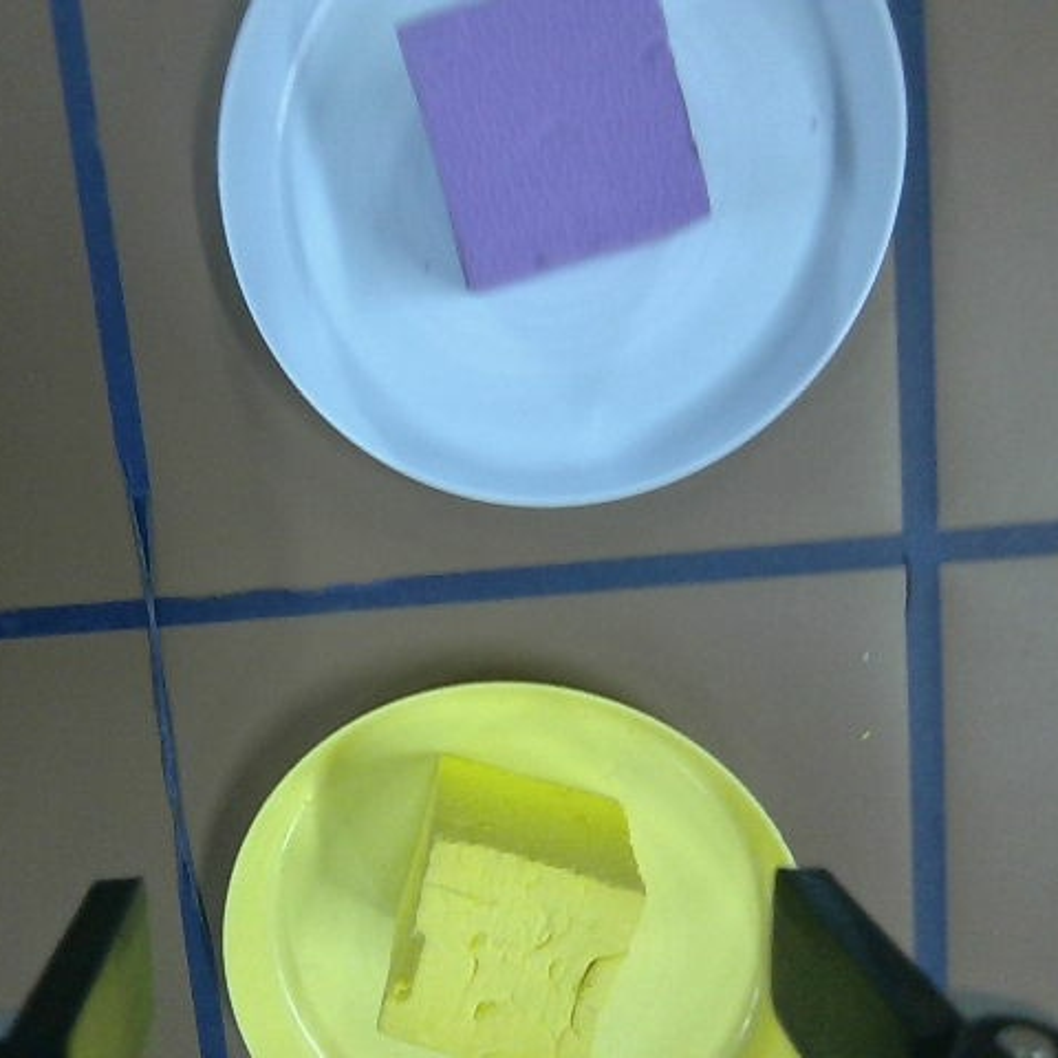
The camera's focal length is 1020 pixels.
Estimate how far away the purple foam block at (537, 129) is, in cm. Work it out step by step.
True size ≈ 5.7 cm
Edge pixels: (434, 159), (680, 90)
Size in the image = √((680 − 434)² + (159 − 90)²) = 255 px
Distance from the camera = focal length × true size ÷ size in the image = 1020 × 5.7 ÷ 255 = 22.8 cm
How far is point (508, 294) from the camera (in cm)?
30.4
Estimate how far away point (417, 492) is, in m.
0.324
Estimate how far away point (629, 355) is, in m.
0.304
